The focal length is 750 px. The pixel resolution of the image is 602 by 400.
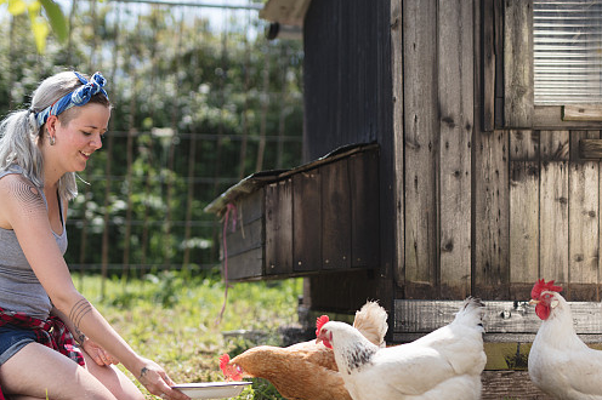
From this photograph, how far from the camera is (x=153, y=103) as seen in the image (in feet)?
38.0

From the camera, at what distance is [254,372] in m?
3.75

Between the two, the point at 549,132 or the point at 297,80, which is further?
the point at 297,80

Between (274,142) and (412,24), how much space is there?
318 inches

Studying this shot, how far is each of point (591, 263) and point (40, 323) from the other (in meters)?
2.98

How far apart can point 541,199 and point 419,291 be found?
0.86 metres

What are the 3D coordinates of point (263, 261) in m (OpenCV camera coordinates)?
(-0.23, 0.38, 4.59)

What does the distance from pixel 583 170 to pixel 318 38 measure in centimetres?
325

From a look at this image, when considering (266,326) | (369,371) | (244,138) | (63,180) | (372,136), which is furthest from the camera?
(244,138)

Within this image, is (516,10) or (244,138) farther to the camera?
(244,138)

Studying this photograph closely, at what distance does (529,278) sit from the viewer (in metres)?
4.19

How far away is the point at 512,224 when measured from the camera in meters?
4.19

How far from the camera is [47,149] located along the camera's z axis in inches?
144

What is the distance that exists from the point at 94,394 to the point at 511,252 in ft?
7.68

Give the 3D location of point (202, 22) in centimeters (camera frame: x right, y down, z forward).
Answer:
(-178, -320, 1342)

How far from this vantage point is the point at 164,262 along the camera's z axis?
10953mm

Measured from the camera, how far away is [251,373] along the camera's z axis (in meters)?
3.77

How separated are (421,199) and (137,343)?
308 centimetres

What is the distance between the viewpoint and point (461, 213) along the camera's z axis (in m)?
4.15

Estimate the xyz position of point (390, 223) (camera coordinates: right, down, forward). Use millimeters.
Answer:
(497, 133, 4212)

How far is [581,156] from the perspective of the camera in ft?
13.9

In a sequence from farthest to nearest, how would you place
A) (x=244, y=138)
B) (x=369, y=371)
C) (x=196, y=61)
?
(x=196, y=61) → (x=244, y=138) → (x=369, y=371)

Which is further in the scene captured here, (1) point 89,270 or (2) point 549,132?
(1) point 89,270
